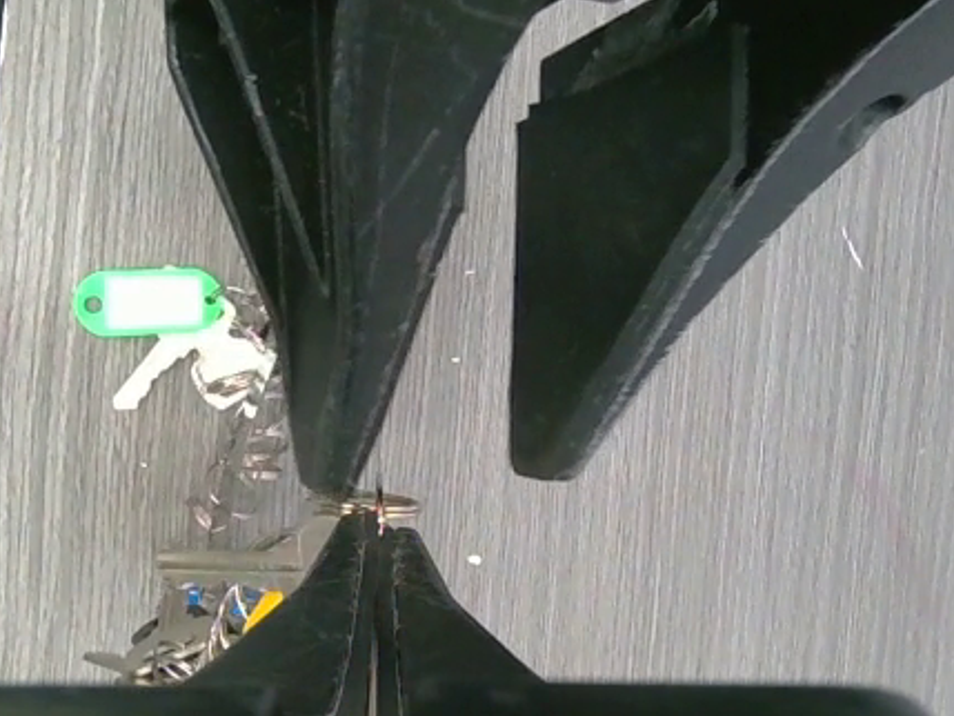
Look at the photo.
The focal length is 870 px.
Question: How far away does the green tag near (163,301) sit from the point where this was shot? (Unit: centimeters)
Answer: 30.0 centimeters

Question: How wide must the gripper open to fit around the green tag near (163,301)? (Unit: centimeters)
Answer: 2.2 centimeters

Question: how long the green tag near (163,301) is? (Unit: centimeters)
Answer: 4.9 centimeters

